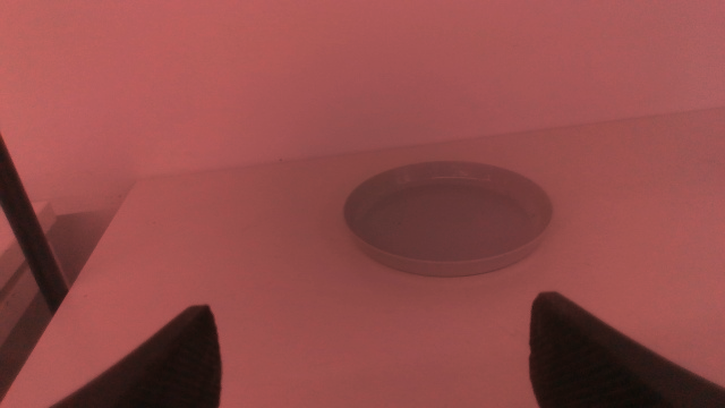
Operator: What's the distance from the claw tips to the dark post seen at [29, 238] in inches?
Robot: 15.2 in
